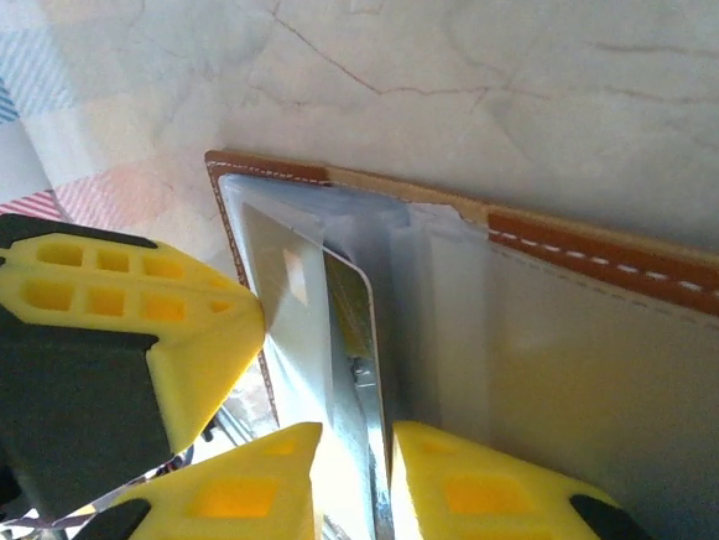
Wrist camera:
So how far away from us is the point at (436, 203) in this picture? Measure in centimetres. Answer in JSON.
Answer:
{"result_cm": 8.0}
I'd like to know the distance between the point at (460, 45) and the credit card seen at (329, 325). Measure in centimetres. Answer in JSON.
Answer:
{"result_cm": 6.0}
Which lies at the greater depth: the point at (83, 186) or the point at (456, 408)? Answer in JSON.
Answer:
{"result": "point at (83, 186)"}
Is the credit card seen at (329, 325) more than 4 cm from where the picture was taken? Answer in JSON.
Answer:
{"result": true}
depth of the point at (508, 322)
Measure in centimetres. Answer in JSON.
Answer:
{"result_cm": 7.7}
the camera and the point at (460, 45) more than 10 cm apart? Answer in JSON.
Answer:
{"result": false}
Is the point at (282, 473) out past 20 cm from the camera? Answer in JSON.
Answer:
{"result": false}
